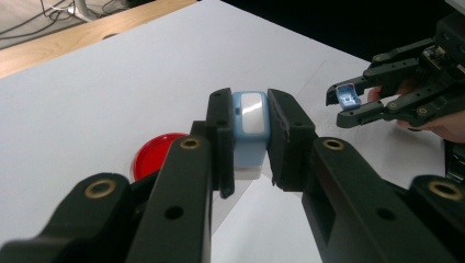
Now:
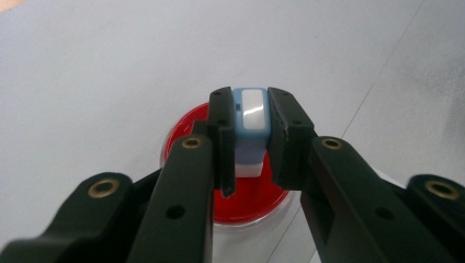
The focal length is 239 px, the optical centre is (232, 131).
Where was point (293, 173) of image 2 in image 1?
on the gripper
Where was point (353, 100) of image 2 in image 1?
hidden
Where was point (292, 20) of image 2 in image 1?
[225, 86]
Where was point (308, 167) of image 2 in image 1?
on the gripper
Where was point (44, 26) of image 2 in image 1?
[52, 82]
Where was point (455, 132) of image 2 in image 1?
hidden
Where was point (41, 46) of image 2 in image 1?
[49, 95]
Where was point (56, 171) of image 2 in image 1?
[57, 176]
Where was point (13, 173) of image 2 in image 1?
[27, 177]
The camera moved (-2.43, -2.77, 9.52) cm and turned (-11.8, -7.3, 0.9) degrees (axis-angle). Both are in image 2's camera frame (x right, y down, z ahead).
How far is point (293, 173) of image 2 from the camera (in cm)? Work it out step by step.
In image 1: it moves with the camera, so can't triangulate
Estimated depth ~ 8.4 cm
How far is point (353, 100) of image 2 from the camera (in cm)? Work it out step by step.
In image 1: hidden, so can't triangulate
Estimated depth ~ 17.5 cm
